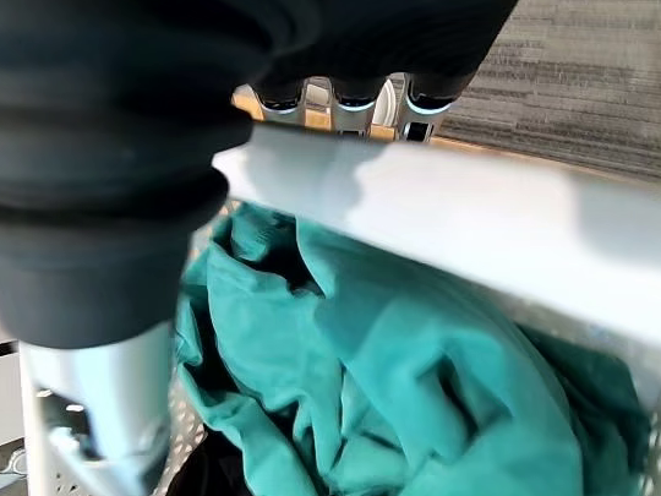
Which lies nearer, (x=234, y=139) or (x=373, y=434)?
(x=234, y=139)

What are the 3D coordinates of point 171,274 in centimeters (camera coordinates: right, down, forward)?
(-2.8, 0.5, 6.6)

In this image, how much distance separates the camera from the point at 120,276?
59 mm

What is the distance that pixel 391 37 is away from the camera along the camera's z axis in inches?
3.12

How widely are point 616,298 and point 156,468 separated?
104mm

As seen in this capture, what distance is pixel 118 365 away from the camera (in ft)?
0.217

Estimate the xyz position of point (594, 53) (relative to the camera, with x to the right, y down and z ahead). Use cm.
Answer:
(33.5, -24.6, 52.5)

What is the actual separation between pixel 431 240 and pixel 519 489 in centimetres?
11.1

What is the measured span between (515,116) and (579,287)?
1.894 ft

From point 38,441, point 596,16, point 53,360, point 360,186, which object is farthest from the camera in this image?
point 596,16

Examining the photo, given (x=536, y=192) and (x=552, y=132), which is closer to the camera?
(x=536, y=192)

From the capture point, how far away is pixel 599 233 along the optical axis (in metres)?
0.075

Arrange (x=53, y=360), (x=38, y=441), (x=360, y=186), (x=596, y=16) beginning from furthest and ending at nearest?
(x=596, y=16), (x=38, y=441), (x=360, y=186), (x=53, y=360)

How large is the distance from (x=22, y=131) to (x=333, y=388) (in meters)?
0.178

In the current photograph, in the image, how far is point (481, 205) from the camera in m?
0.082

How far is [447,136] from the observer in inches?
25.23

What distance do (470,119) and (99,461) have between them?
0.644 meters

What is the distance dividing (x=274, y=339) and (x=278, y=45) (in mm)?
158

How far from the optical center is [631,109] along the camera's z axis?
20.00 inches

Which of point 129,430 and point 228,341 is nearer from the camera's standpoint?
point 129,430

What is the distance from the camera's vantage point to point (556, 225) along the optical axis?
7.7 centimetres

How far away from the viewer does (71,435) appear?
72mm

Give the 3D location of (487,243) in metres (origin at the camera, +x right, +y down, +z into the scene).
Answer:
(0.033, -0.001, 0.083)
